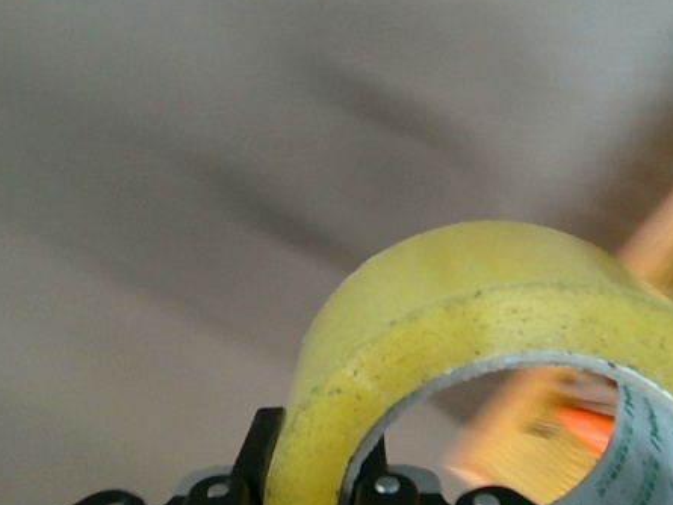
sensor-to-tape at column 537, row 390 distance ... 31.4 centimetres
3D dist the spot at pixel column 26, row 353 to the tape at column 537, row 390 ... 39.2 centimetres
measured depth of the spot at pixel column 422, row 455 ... 40.9 centimetres
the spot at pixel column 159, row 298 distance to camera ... 42.6 centimetres
